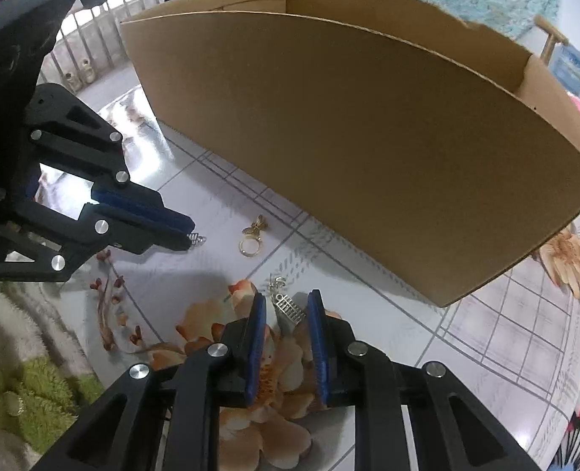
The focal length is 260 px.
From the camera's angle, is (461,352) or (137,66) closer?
(461,352)

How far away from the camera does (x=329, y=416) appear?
0.345ft

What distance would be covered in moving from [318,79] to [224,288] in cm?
11.6

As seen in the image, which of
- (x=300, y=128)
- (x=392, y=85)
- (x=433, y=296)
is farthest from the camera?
(x=433, y=296)

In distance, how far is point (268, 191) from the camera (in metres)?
0.17

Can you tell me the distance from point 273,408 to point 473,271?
0.12 metres

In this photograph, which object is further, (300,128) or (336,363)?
(300,128)

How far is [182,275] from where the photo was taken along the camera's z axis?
0.15 metres

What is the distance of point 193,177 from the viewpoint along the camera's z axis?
0.19 metres

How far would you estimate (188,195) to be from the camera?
6.97 inches

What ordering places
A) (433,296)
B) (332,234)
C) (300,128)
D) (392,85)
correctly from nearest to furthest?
(392,85) → (300,128) → (433,296) → (332,234)

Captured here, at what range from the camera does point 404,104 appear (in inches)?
2.60

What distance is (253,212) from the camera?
0.17 m

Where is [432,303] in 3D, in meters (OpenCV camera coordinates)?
(0.084, 0.039, 0.132)

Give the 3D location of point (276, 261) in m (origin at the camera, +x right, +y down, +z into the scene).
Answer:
(-0.008, 0.015, 0.150)

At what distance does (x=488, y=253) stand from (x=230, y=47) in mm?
139

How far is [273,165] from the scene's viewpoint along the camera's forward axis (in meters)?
0.15

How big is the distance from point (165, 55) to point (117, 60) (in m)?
2.44

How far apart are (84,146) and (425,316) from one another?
212 millimetres

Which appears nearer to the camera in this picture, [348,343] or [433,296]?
[348,343]

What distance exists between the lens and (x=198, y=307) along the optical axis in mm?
137

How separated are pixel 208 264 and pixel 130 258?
0.06 meters

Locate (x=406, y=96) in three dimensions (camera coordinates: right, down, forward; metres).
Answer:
(0.035, -0.041, 0.064)
